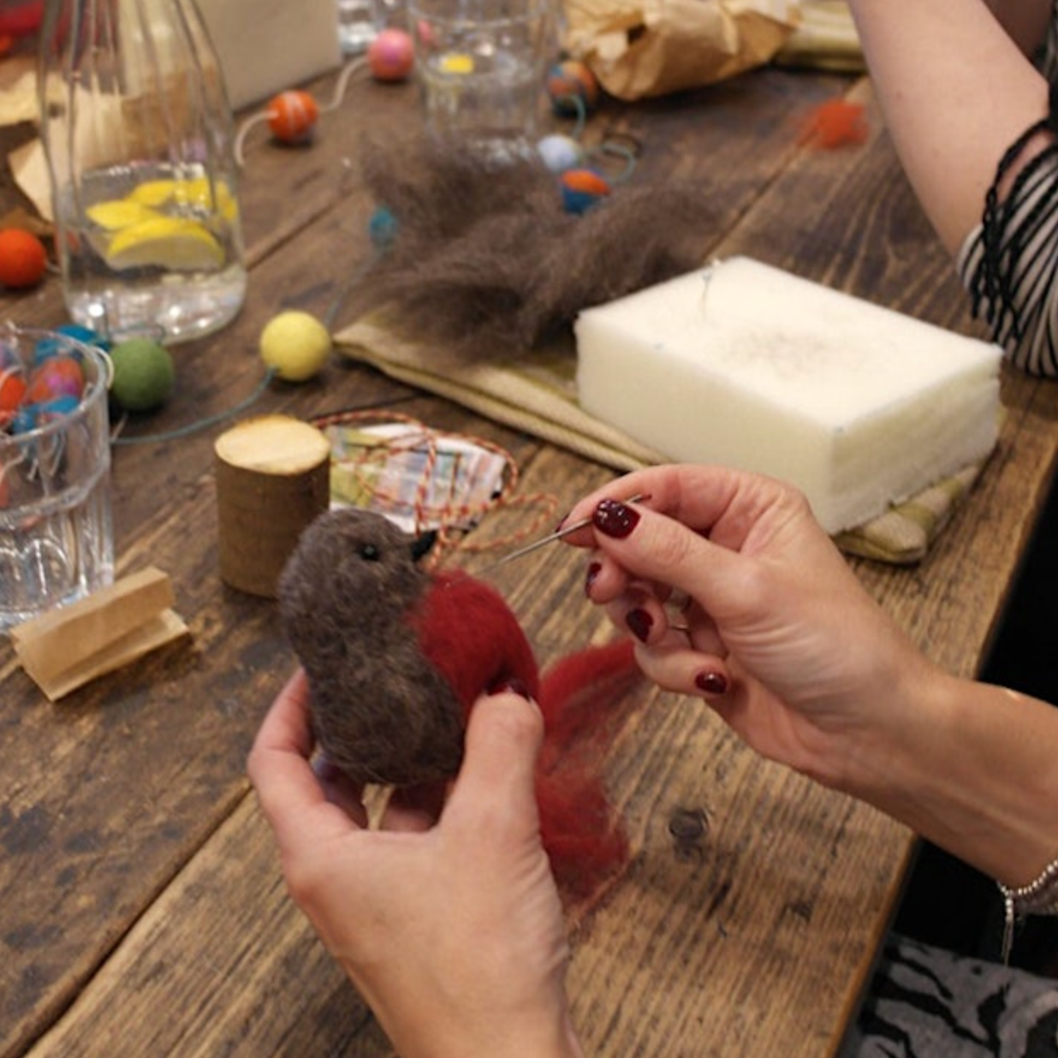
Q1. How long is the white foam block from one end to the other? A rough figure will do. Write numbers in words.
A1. One hundred seventy-three millimetres.

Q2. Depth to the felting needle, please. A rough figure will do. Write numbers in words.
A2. Seven hundred twenty-seven millimetres.

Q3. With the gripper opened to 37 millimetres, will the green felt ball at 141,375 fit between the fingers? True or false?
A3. True.

